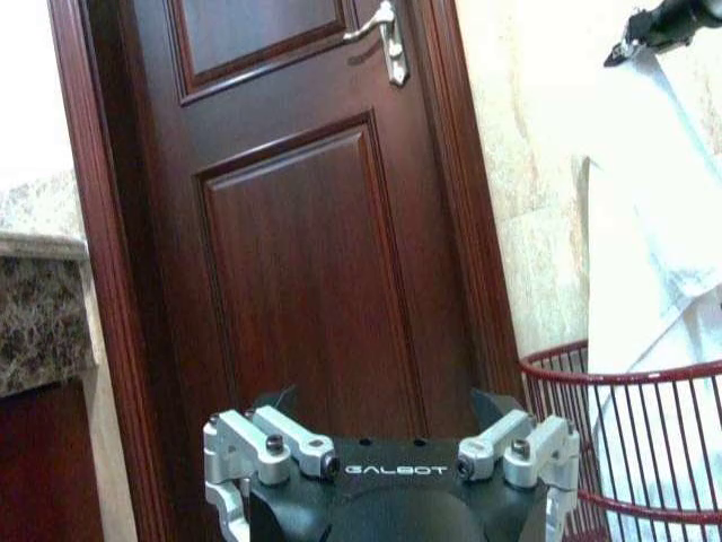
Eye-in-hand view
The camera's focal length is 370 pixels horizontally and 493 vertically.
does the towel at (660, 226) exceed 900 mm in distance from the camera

No.

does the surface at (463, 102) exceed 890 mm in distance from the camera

No.

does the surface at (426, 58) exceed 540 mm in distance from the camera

Yes.

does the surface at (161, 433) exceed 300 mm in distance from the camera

Yes.

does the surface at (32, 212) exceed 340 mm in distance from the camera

Yes.

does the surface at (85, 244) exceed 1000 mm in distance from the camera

No.

